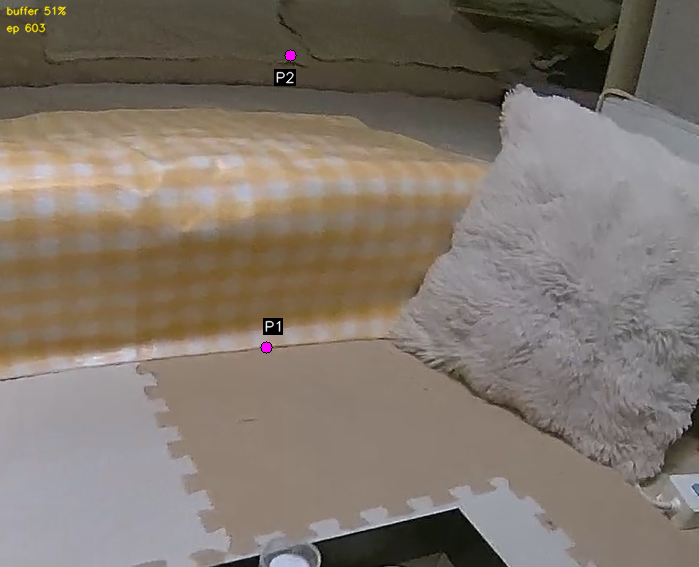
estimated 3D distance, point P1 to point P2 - 1.24m
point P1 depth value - 0.72m
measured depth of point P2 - 1.72m
